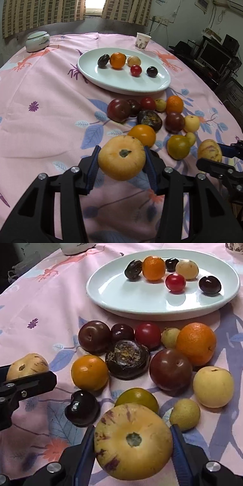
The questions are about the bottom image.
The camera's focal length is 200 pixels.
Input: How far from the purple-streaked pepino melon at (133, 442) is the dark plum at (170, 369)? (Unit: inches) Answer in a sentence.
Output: Measured point to point, the dark plum at (170, 369) and the purple-streaked pepino melon at (133, 442) are 3.5in apart.
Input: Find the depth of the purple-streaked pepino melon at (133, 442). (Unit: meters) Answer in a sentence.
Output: Measured from the camera, the purple-streaked pepino melon at (133, 442) is 0.099m away.
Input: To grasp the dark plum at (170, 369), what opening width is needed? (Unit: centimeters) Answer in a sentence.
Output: Measured across, the dark plum at (170, 369) comes to 4.4cm.
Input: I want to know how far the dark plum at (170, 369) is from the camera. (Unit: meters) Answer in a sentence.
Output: The dark plum at (170, 369) has a depth from the camera of 0.171m.
